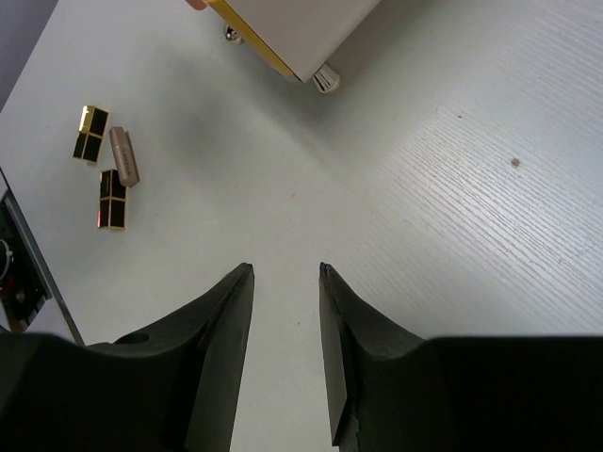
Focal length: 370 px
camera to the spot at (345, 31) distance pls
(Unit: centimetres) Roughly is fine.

Approximately 26 centimetres.

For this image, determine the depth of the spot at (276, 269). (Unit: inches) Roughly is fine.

Approximately 14 inches.

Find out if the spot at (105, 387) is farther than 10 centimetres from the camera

No.

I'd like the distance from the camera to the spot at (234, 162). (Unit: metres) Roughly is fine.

Approximately 0.40 metres.

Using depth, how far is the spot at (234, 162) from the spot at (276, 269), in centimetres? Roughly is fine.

Approximately 13 centimetres.

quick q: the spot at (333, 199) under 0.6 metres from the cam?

Yes.

